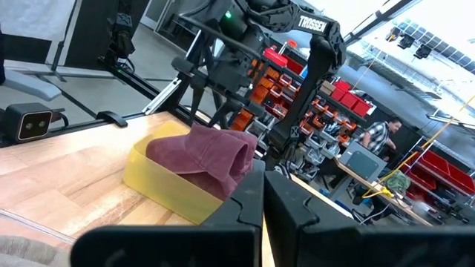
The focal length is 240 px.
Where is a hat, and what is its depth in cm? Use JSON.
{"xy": [208, 155], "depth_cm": 36.4}
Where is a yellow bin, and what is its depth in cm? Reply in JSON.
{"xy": [149, 178], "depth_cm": 36.9}
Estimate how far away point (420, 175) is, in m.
3.472
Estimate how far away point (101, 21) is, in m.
2.173
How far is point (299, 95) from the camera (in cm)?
66.1
